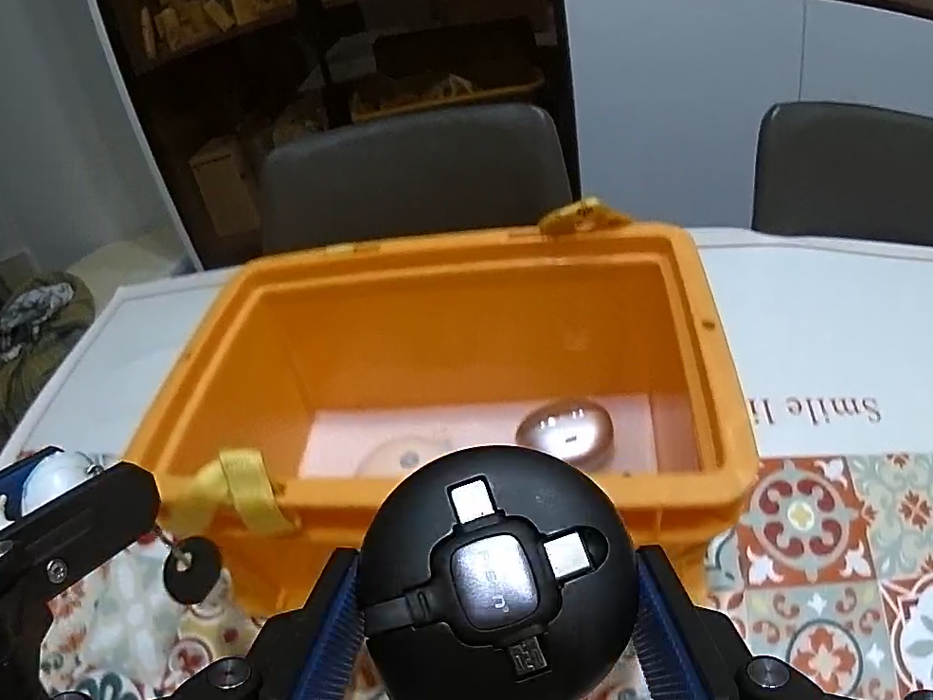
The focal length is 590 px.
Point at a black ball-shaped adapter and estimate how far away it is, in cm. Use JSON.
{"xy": [493, 595], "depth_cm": 9.7}
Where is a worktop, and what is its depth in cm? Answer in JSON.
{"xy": [915, 292], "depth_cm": 47.5}
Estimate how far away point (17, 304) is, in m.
1.07
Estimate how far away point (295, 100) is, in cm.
114.8
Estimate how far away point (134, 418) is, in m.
0.50
